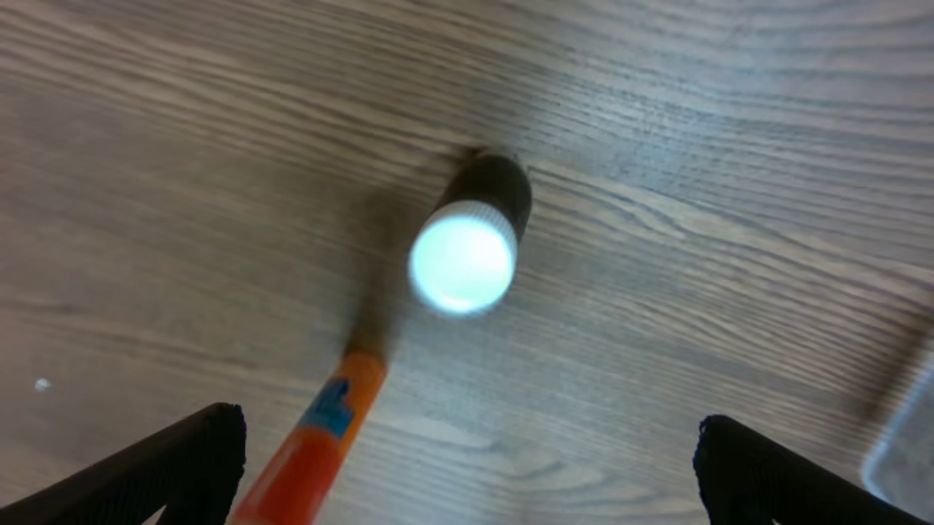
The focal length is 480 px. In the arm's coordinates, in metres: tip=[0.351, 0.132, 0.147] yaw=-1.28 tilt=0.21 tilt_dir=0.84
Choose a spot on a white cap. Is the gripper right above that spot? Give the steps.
White cap: pixel (461, 257)
Going straight down, the gripper lands at: (500, 247)
Offset right in the picture ≈ -0.007 m
Offset up in the picture ≈ 0.023 m (measured parallel to the ground, though from here the point appears below the landing spot)
Picture right, in the arm's axes = (cos(yaw), sin(yaw)) = (cos(-1.28), sin(-1.28)) = (0.287, -0.958)
Picture up, in the arm's axes = (-sin(yaw), cos(yaw)) = (0.958, 0.287)
Move = offset right × picture right + offset up × picture up = -0.007 × (0.287, -0.958) + 0.023 × (0.958, 0.287) = (0.020, 0.013) m
Goal = tip + move = (0.351, 0.132) + (0.020, 0.013) = (0.371, 0.145) m
Length of the move = √(0.020² + 0.013²) = 0.024 m
Lined up (within 0.02 m)? 0.024 ≥ 0.02, so no
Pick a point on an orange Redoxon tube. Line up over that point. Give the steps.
Orange Redoxon tube: pixel (283, 500)
Going straight down, the gripper lands at: (500, 247)
Offset right in the picture ≈ -0.073 m
Offset up in the picture ≈ -0.076 m
Picture right, in the arm's axes = (cos(yaw), sin(yaw)) = (cos(-1.28), sin(-1.28)) = (0.287, -0.958)
Picture up, in the arm's axes = (-sin(yaw), cos(yaw)) = (0.958, 0.287)
Move = offset right × picture right + offset up × picture up = -0.073 × (0.287, -0.958) + (-0.076) × (0.958, 0.287) = (-0.094, 0.048) m
Goal = tip + move = (0.351, 0.132) + (-0.094, 0.048) = (0.257, 0.180) m
Length of the move = √((-0.094)² + 0.048²) = 0.106 m
Lined up to begin with (within 0.02 m)? 0.106 ≥ 0.02, so no
